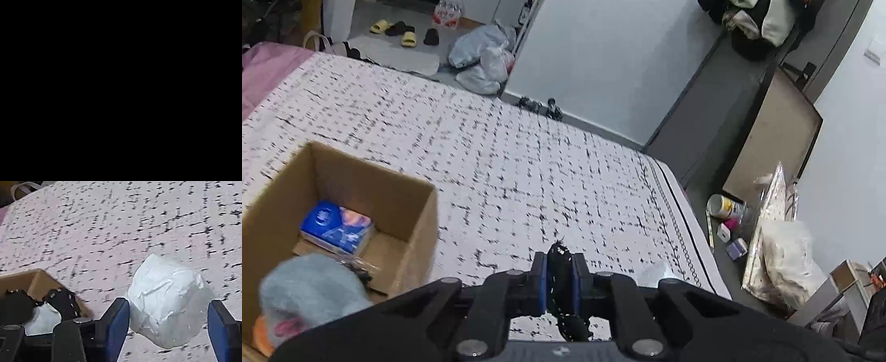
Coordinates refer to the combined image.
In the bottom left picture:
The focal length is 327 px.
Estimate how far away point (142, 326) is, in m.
0.135
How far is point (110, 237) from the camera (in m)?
0.509
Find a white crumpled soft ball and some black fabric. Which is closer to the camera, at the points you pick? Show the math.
White crumpled soft ball: pixel (168, 309), depth ≈ 13.1 cm
Black fabric: pixel (63, 300), depth ≈ 20.9 cm
Compare the depths: 13.1 < 20.9
Closer to the camera: white crumpled soft ball
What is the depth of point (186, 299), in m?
0.134
